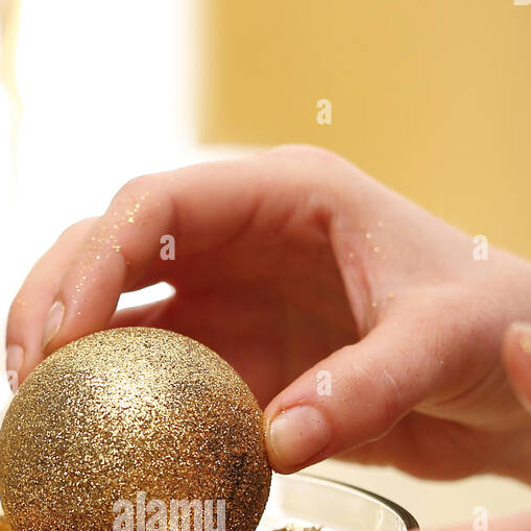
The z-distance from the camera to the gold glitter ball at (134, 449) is 52.5 centimetres.
